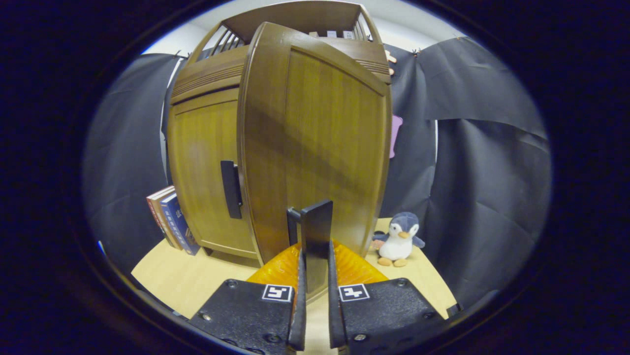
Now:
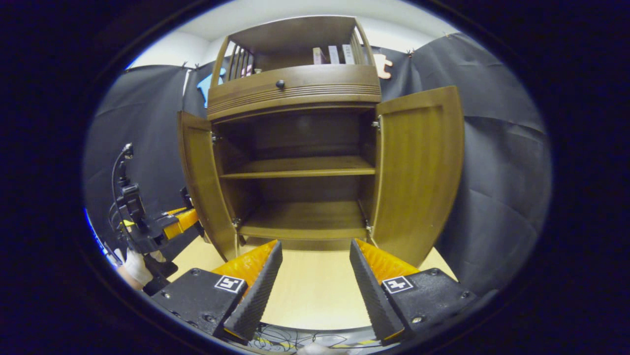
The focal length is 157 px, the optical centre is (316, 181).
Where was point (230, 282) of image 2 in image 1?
on the gripper
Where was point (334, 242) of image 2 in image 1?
hidden
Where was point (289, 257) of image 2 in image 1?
hidden
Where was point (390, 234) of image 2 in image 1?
hidden
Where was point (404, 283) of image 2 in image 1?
on the gripper
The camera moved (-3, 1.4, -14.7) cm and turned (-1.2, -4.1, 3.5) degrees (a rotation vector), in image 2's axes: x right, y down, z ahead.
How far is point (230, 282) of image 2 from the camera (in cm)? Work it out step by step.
Match in image 1: it moves with the camera, so can't triangulate
Depth by eye ~ 6.4 cm
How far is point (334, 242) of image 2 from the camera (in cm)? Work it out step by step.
Match in image 1: hidden, so can't triangulate
Depth by eye ~ 65.8 cm
